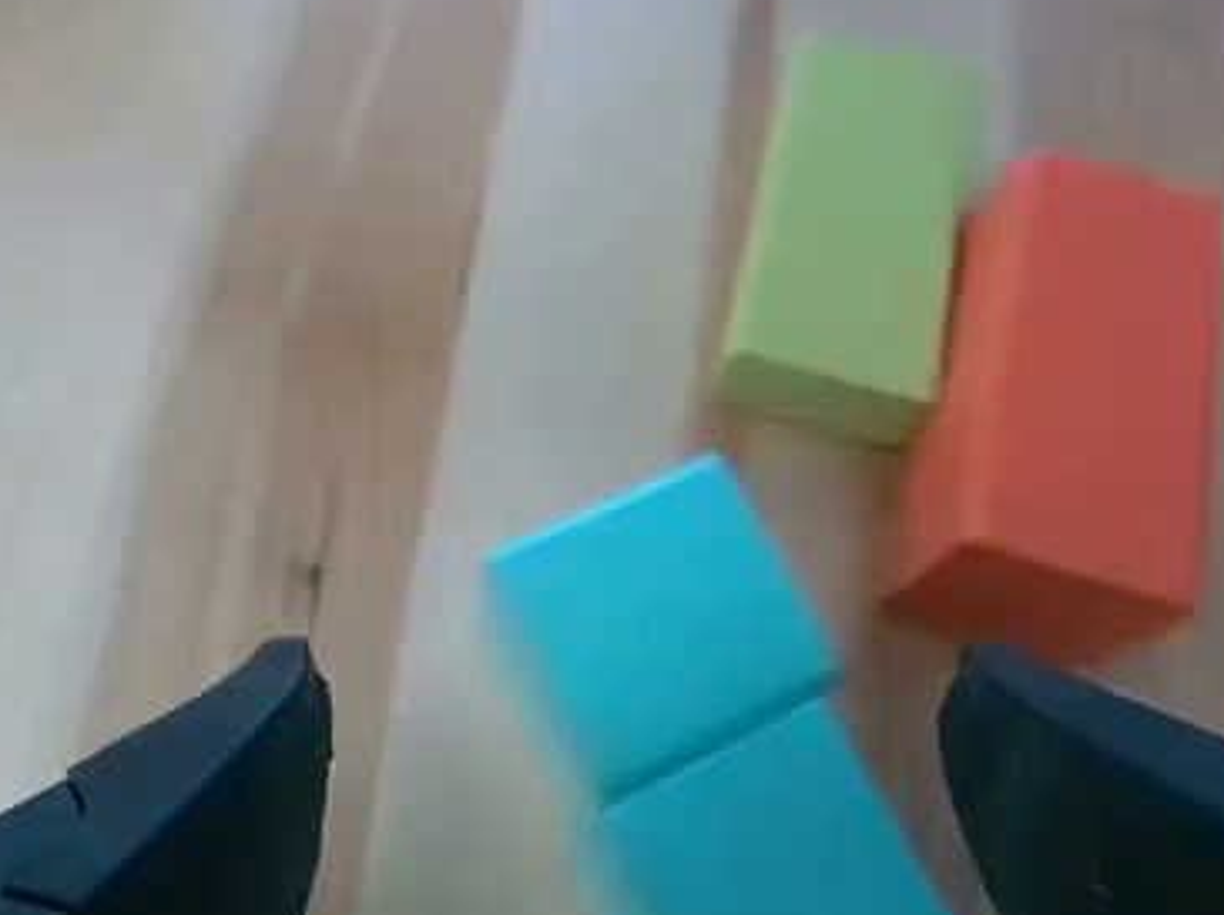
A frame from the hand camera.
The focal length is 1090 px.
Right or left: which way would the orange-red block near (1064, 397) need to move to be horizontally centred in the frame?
Left.
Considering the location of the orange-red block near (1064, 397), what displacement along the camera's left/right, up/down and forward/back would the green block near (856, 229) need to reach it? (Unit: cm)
Right 2.0 cm, down 2.7 cm, back 2.4 cm.
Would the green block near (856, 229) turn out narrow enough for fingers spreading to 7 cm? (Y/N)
Y.
